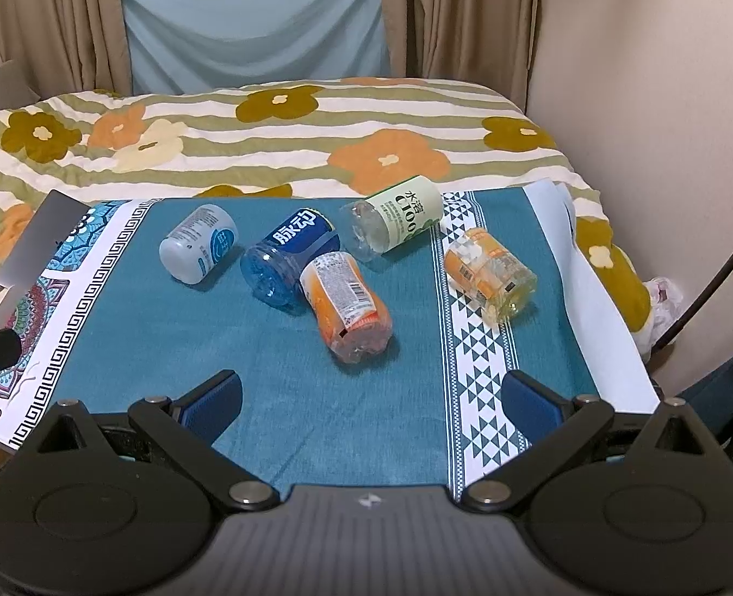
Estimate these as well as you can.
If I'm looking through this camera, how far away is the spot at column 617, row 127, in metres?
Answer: Close to 0.824m.
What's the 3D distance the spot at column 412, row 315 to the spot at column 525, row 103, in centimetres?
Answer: Just about 132.1cm.
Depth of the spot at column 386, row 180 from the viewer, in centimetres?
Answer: Maybe 85.3cm.
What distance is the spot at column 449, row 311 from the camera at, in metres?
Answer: Estimated at 0.386m.
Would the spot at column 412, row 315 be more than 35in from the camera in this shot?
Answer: no
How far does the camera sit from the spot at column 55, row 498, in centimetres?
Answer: It's roughly 4.4cm from the lens.
